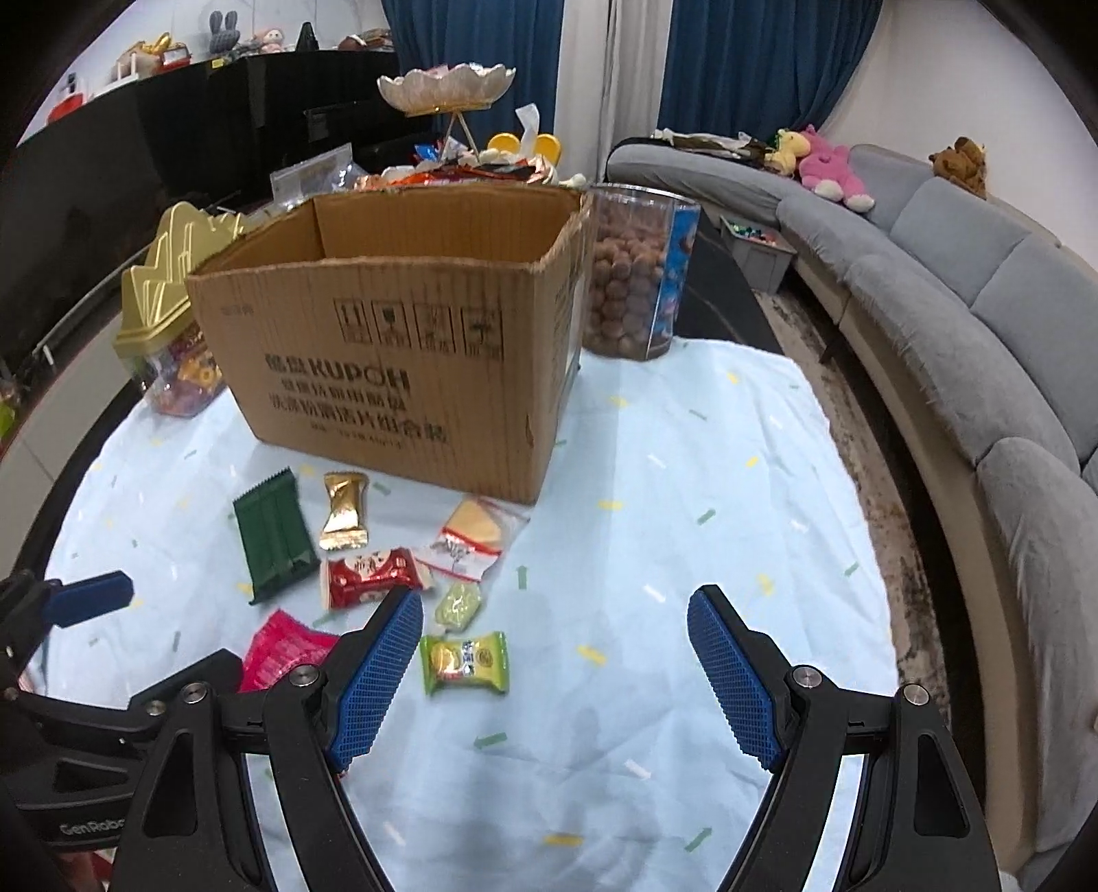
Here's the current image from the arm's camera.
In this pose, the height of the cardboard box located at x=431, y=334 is 15 cm.
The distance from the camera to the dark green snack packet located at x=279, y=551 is 21 cm.
